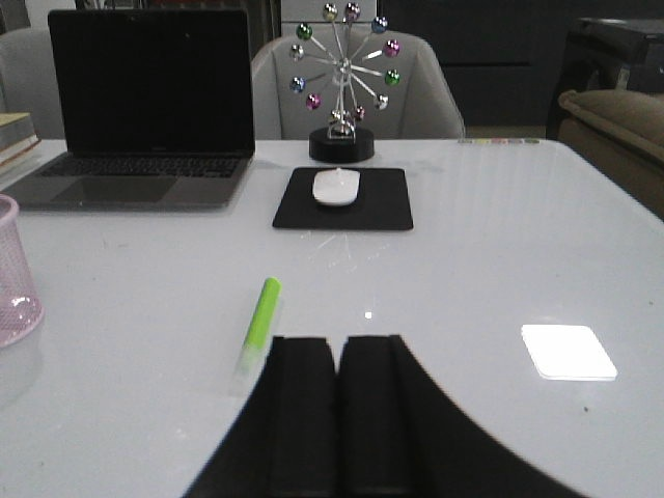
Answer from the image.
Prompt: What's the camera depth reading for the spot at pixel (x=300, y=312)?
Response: approximately 44.4 centimeters

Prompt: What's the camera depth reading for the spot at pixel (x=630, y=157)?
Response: approximately 129.5 centimeters

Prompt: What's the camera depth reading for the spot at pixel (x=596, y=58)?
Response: approximately 189.3 centimeters

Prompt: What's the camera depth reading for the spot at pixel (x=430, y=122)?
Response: approximately 96.9 centimeters

